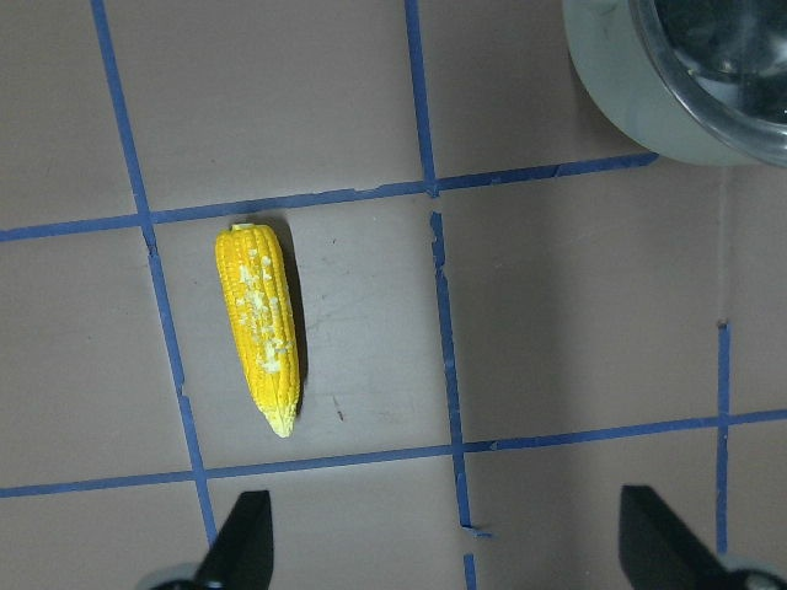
The corn has a width of 5 centimeters.
Along the camera's viewing axis, the lid is 40 centimeters out.
End to end, the corn spans about 18 centimeters.
The Euclidean distance from the lid at column 717, row 52 to the corn at column 250, row 263 measures 37 centimeters.
